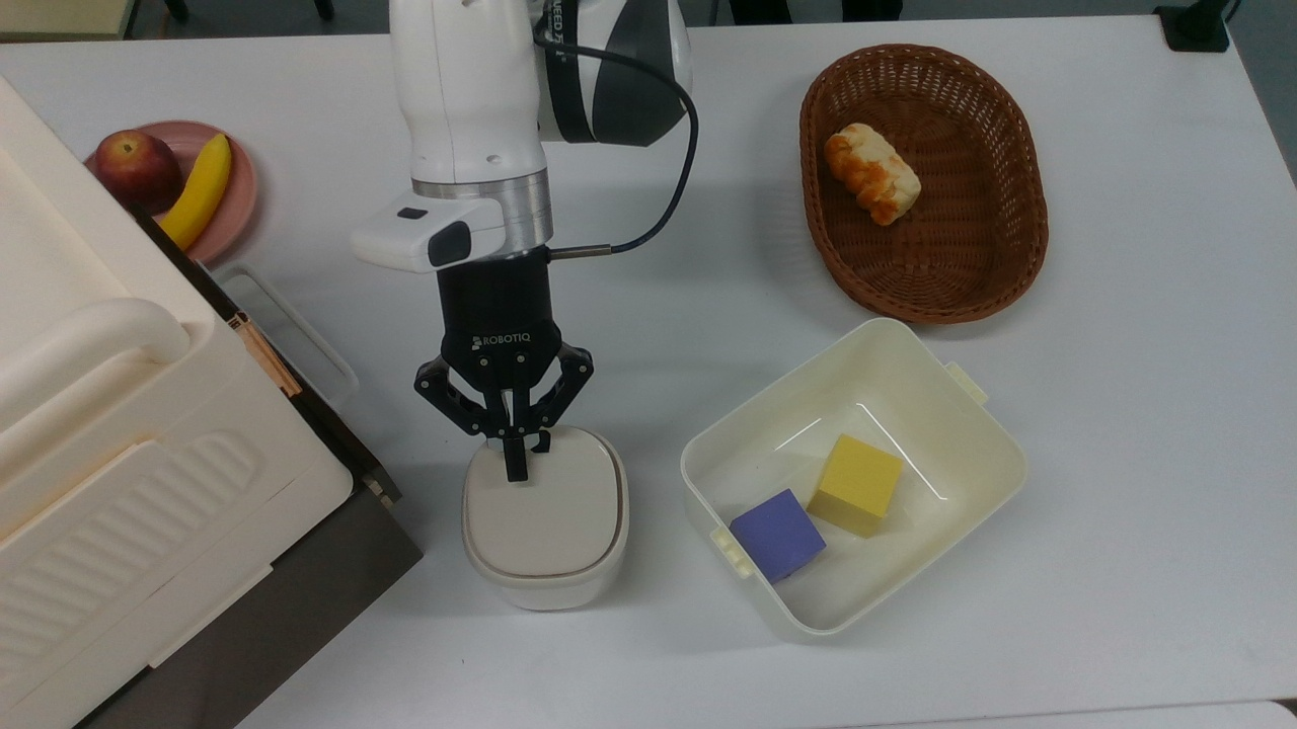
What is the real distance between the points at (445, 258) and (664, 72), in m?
0.19
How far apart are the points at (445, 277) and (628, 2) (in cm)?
21.7
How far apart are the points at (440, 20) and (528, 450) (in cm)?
30.1
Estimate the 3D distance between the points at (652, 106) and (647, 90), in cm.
1.3
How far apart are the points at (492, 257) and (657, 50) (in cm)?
17.2
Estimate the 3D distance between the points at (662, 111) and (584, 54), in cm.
6.4
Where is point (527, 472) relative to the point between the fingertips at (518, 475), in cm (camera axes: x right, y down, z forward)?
0.8, -0.3, -0.8
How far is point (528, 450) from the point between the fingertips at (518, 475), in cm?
2.7
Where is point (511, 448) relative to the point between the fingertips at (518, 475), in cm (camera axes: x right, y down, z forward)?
-0.2, -2.2, -2.0
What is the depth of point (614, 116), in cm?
61.1
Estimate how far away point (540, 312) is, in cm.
61.0
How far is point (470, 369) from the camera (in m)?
0.63
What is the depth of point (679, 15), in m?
0.61
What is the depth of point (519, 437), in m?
0.66
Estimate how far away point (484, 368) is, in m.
0.62
